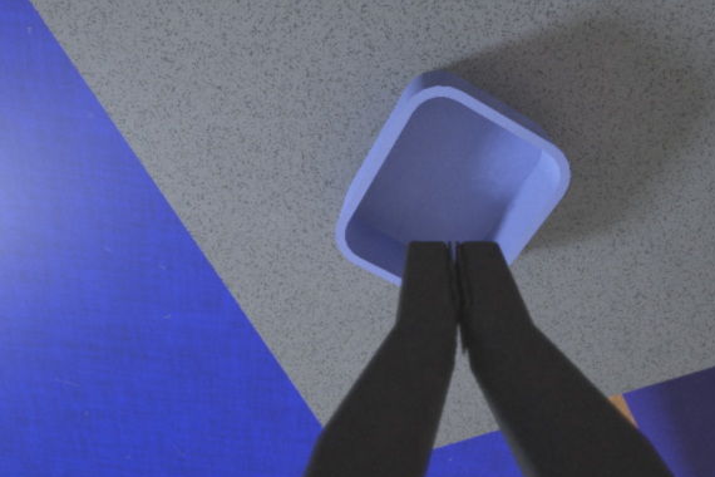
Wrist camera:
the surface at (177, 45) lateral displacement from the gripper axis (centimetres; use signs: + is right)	-16
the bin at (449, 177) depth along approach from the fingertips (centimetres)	23
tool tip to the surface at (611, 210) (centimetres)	28
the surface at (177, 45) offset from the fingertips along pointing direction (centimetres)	23
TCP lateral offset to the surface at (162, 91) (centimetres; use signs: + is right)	-18
